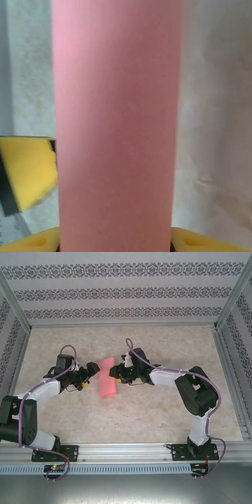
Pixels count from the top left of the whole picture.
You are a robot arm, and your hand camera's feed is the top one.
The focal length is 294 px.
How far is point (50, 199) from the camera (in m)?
0.433
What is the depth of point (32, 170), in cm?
20.7
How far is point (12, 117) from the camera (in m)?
0.586
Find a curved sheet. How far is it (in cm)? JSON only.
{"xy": [114, 97], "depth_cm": 5.2}
